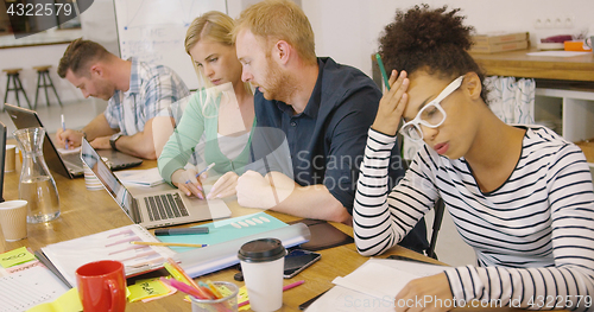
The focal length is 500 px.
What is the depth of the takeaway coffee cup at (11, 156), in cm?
217.4
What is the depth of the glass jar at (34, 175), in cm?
149.0
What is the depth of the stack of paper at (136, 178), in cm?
190.9
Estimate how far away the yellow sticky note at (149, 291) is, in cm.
99.7
